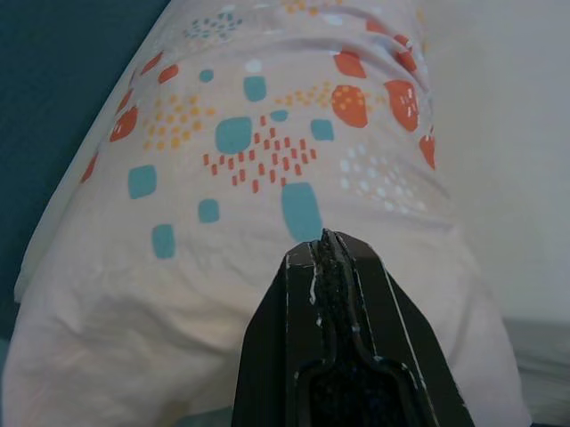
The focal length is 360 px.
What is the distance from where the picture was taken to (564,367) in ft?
0.775

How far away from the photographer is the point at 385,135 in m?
0.202

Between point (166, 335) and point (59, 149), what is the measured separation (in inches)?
12.97

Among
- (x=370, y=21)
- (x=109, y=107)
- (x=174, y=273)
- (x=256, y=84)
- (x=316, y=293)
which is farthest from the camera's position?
(x=109, y=107)

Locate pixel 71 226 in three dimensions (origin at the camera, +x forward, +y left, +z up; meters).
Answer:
(0.202, 0.128, -0.007)

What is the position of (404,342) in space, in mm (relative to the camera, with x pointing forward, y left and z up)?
(62, -20, -23)

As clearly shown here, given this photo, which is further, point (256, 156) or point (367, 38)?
point (367, 38)

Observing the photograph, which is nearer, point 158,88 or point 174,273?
point 174,273

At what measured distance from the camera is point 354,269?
0.075 metres

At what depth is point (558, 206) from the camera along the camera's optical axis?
0.254 meters

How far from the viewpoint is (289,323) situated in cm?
6.5

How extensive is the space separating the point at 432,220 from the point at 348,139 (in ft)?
0.209

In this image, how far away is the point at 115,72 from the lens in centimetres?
47.1

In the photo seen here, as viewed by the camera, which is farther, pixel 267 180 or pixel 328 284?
pixel 267 180

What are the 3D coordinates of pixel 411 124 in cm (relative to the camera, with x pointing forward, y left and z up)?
(21.6, -7.6, 5.6)

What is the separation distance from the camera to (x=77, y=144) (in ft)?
1.371

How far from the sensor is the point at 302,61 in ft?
0.700

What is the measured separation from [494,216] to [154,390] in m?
0.254

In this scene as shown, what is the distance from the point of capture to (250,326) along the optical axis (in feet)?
0.227

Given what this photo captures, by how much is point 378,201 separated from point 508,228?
132 millimetres

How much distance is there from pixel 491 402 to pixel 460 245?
0.250 ft

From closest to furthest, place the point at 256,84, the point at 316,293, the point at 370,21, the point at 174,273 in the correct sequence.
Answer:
1. the point at 316,293
2. the point at 174,273
3. the point at 256,84
4. the point at 370,21

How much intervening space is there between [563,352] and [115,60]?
0.570 m
